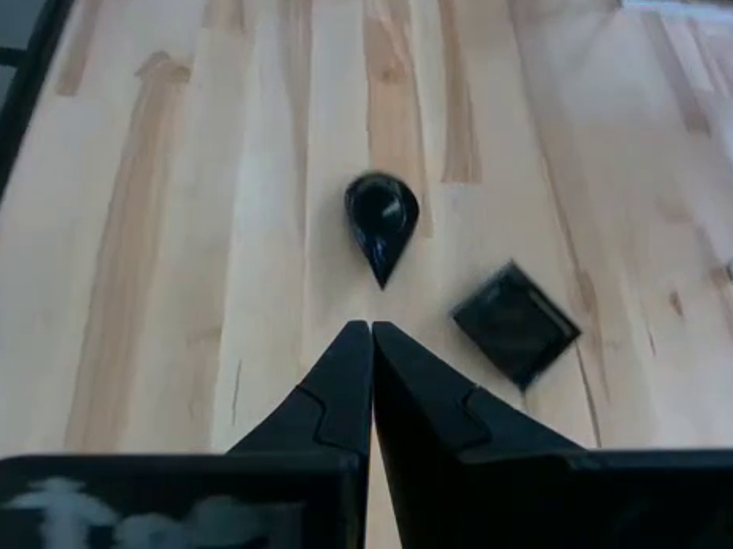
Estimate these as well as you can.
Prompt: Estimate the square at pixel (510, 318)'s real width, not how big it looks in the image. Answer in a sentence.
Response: In reality, the square at pixel (510, 318) is 0.060 m wide.

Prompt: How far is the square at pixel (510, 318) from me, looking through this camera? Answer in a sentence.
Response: The camera sees the square at pixel (510, 318) at a depth of 0.317 m.

